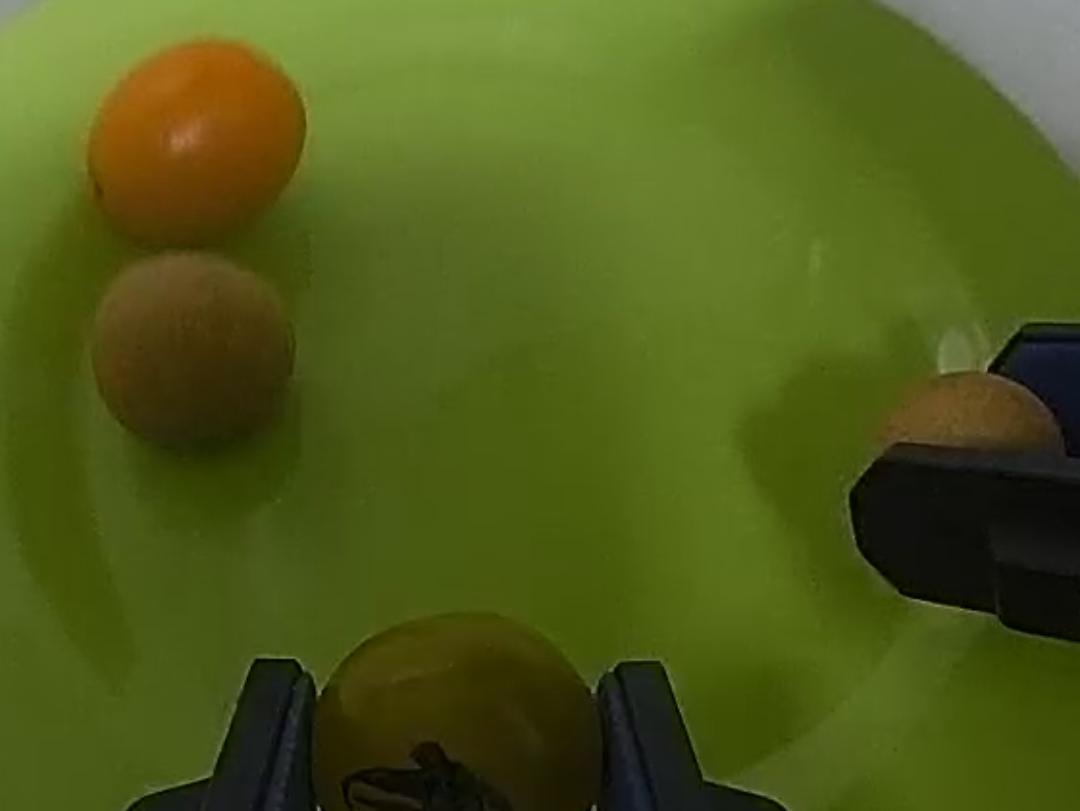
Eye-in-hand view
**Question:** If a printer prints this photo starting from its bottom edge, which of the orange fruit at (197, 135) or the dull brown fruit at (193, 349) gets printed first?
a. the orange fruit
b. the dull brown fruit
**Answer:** b. the dull brown fruit

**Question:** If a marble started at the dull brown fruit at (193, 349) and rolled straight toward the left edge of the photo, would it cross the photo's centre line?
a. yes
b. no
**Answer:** b. no

